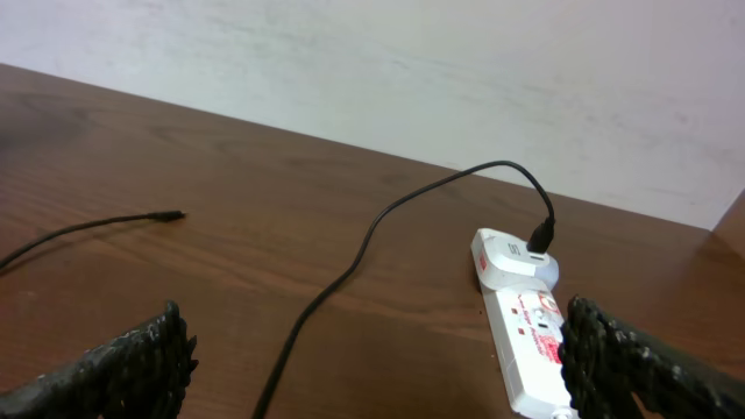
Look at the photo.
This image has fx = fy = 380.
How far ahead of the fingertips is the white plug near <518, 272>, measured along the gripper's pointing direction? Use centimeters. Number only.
21.3

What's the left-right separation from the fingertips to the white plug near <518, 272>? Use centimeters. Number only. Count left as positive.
-13.3

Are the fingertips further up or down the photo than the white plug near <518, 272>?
down

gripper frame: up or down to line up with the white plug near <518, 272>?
down

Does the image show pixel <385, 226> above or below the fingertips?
above

